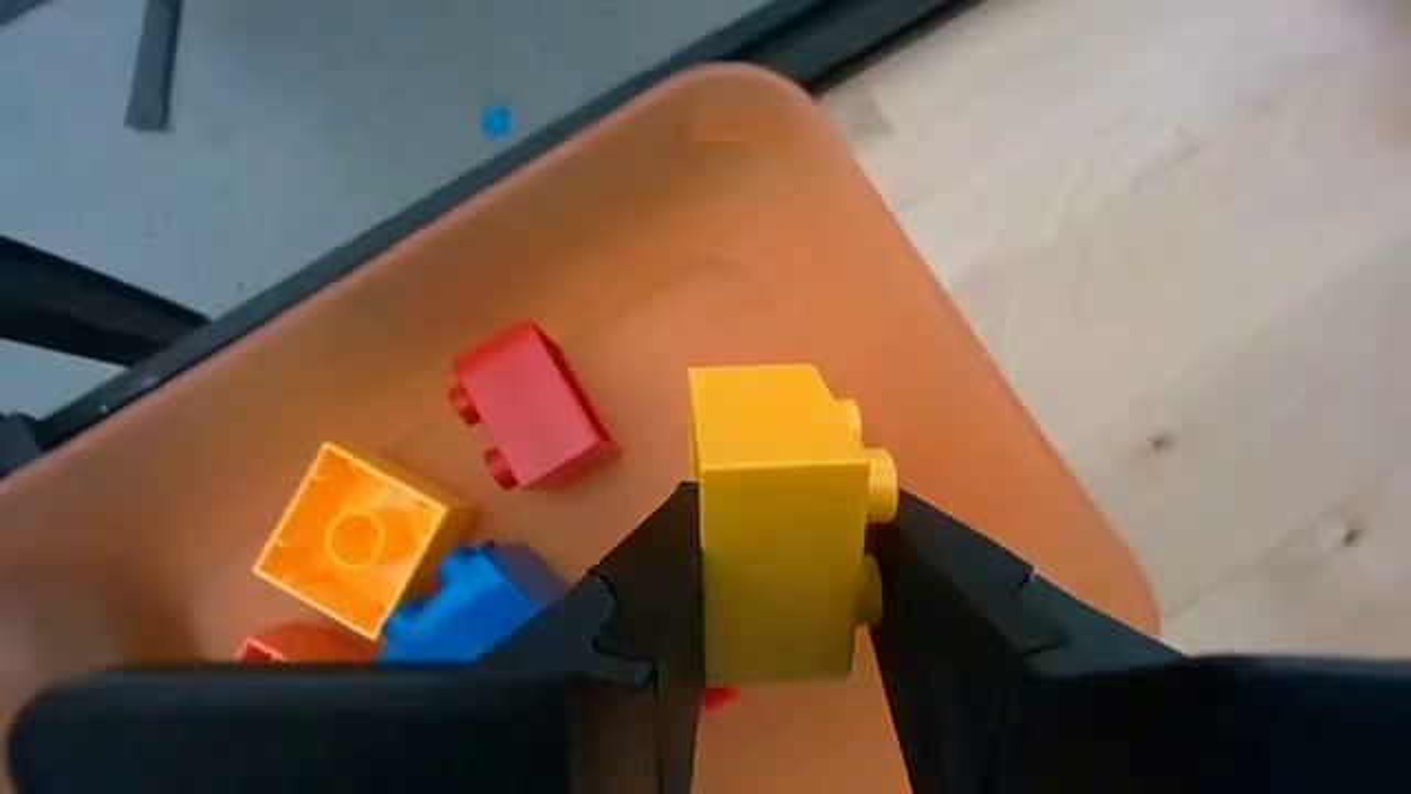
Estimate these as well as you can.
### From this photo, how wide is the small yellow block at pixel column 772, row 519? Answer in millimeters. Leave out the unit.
24

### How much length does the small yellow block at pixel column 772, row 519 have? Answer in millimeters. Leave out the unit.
46

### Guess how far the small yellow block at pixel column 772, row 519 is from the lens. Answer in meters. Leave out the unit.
0.085

